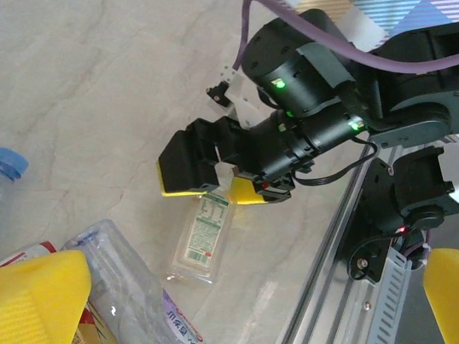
Sliding the green-labelled bottle at [203, 234] over to the blue-capped bottle at [2, 169] would move it in the image in this vertical direction: up.
Best lateral move for the gripper to clear the blue-capped bottle at [2, 169]: right.
For the green-labelled bottle at [203, 234] to get to the blue-capped bottle at [2, 169], it must be dragged across the image to the left.
